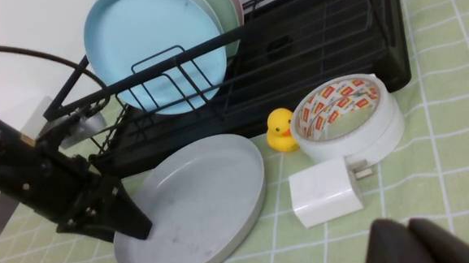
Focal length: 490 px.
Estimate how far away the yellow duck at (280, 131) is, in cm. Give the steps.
Actual size ≈ 4.2 cm
Opposite edges: (276, 109), (284, 151)
Size in the image = √((284 - 276)² + (151 - 109)²) = 43 px
Depth = focal length × actual size / size in the image = 490 × 4.2 / 43 = 47.9 cm
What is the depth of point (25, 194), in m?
0.448
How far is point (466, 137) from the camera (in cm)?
37.7
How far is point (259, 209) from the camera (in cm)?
44.5
